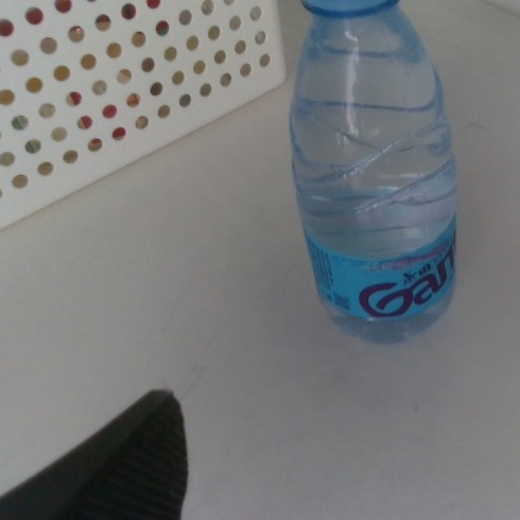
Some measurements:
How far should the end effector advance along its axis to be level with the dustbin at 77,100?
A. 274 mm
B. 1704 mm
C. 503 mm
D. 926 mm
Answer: A.
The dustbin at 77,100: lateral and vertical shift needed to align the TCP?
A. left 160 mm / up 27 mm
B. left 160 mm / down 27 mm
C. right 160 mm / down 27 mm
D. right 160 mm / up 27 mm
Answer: A.
